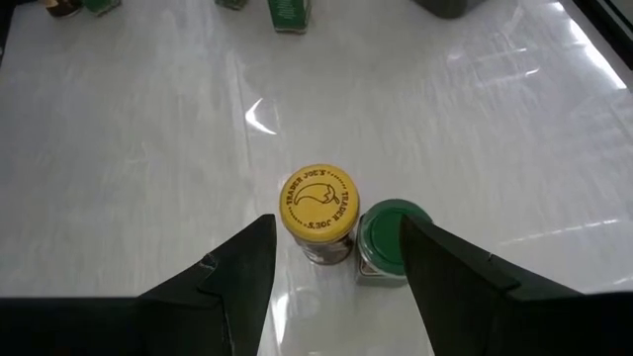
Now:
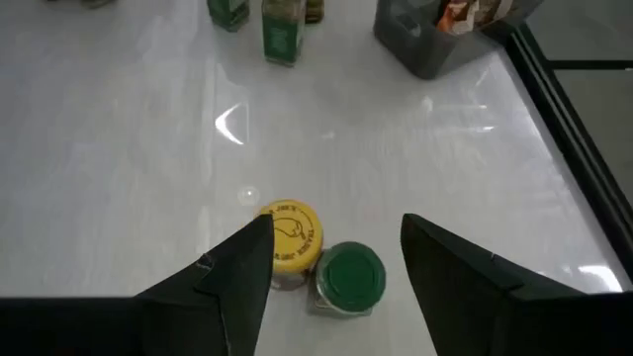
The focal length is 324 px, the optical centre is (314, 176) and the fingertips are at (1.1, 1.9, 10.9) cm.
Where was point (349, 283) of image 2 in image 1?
[394, 244]
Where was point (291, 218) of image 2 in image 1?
[321, 182]
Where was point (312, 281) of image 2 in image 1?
[356, 248]
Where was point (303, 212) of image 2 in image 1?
[333, 174]
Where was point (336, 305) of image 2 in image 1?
[384, 270]
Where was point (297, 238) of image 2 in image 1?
[330, 203]
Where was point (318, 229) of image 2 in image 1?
[353, 191]
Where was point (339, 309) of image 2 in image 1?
[388, 273]
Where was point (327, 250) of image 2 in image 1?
[366, 212]
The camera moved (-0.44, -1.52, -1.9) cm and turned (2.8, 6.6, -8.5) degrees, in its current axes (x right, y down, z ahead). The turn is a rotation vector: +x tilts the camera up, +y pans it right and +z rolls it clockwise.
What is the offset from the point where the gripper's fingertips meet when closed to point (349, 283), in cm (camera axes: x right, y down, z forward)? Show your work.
Same point in image 1: (394, 244)
Lens distortion: small
With the camera's turn undone = (394, 244) rotated by (-2.8, -6.6, 8.5) degrees = (344, 267)
Shift in y = 267 − 283 = -16 px
Pixels from centre = 267 − 176 = 91 px
Depth = (focal length × move down − pixels from centre × move ahead) ÷ shift = (324 × (-1.52) − 91 × (-1.9)) ÷ (-16) = (-492.48 − (-172.9)) ÷ (-16) = -319.58 ÷ (-16) = 20.0 cm
Right of the camera = (x − centre x) × depth ÷ focal length = (349 − 314) × 20.0 ÷ 324 = 2.2 cm
Down from the camera = (y − centre y) × depth ÷ focal length = (283 − 176) × 20.0 ÷ 324 = 6.6 cm
Offset = (right, down, depth) − fingertips = (2.2, 6.6, 20.0) − (1.1, 1.9, 10.9) = (1.1, 4.7, 9.1) cm
Is that point where the fingertips would close? no
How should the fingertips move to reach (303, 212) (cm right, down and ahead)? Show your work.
Same point in image 1: (333, 174)
Lens distortion: small
With the camera's turn undone = (333, 174) rotated by (-2.8, -6.6, 8.5) degrees = (295, 190)
Shift in y = 190 − 212 = -22 px
Pixels from centre = 190 − 176 = 14 px
Depth = (focal length × move down − pixels from centre × move ahead) ÷ shift = (324 × (-1.52) − 14 × (-1.9)) ÷ (-22) = (-492.48 − (-26.6)) ÷ (-22) = -465.88 ÷ (-22) = 21.2 cm
Right of the camera = (x − centre x) × depth ÷ focal length = (303 − 314) × 21.2 ÷ 324 = -0.7 cm
Down from the camera = (y − centre y) × depth ÷ focal length = (212 − 176) × 21.2 ÷ 324 = 2.4 cm
Offset = (right, down, depth) − fingertips = (-0.7, 2.4, 21.2) − (1.1, 1.9, 10.9) = (-1.8, 0.5, 10.3) cm
Is that point where the fingertips would close? no
